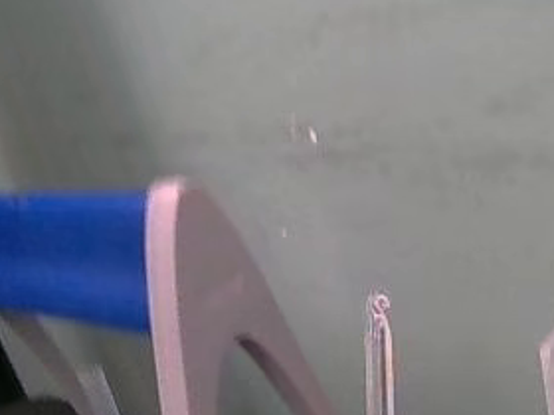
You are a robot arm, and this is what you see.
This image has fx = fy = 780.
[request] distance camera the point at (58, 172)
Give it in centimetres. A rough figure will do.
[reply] Depth: 120 centimetres.
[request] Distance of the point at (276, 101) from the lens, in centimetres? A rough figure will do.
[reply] 84 centimetres from the camera.
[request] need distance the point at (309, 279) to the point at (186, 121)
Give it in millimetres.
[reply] Close to 238 millimetres.
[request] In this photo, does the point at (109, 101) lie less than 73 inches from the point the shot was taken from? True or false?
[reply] True.
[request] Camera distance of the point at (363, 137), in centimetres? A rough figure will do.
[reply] The depth is 77 centimetres.
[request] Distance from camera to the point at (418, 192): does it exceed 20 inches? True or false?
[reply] True.
